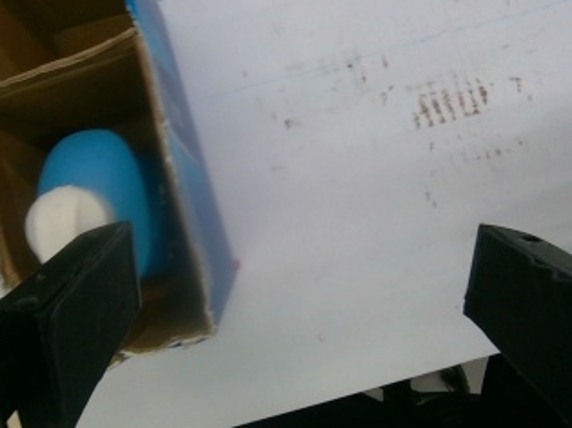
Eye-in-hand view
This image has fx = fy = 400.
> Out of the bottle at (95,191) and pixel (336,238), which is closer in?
the bottle at (95,191)
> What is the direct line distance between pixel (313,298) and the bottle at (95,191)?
239 mm
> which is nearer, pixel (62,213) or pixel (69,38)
pixel (62,213)
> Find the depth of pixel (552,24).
372 mm
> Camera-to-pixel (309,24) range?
352 mm
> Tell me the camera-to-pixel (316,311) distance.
365 mm
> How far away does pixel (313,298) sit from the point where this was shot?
364 mm
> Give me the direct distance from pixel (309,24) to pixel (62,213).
285 mm
